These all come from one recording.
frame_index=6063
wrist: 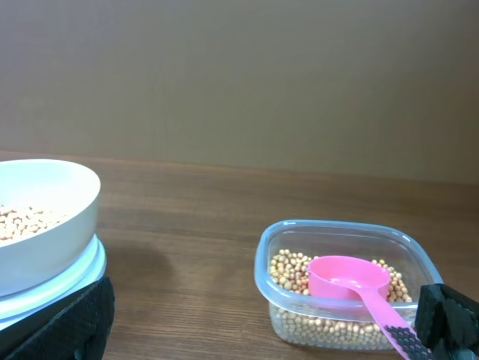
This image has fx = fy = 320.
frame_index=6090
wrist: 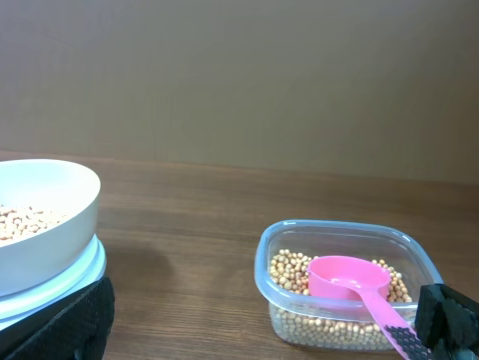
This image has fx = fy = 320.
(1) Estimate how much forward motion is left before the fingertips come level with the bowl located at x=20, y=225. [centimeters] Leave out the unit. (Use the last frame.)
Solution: 20.1
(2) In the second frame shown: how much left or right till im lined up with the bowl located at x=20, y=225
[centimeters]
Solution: left by 25.5
